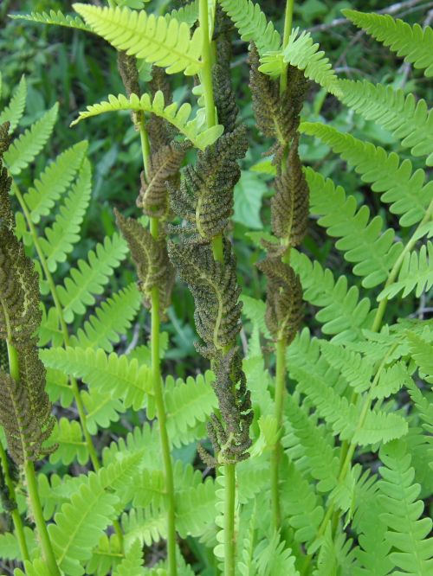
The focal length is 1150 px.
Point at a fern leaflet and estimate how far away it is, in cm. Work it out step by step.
Pixel: (163, 112)
Endpoints: (90, 105), (222, 131)
Span in pixels = √((222 − 90)² + (131 − 105)²) = 135 px
Actual span ≈ 5.7 cm
Distance = focal length × actual span / span in pixels = 1150 × 5.7 / 135 = 48.6 cm
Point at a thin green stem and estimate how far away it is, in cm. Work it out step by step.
Pixel: (67, 343)
Endpoints: (15, 185), (121, 546)
Span in pixels = √((121 − 15)² + (546 − 185)²) = 376 px
Actual span ≈ 24.1 cm
Distance = focal length × actual span / span in pixels = 1150 × 24.1 / 376 = 73.7 cm
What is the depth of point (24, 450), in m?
0.55
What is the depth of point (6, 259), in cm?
51.5
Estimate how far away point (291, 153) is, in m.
0.56
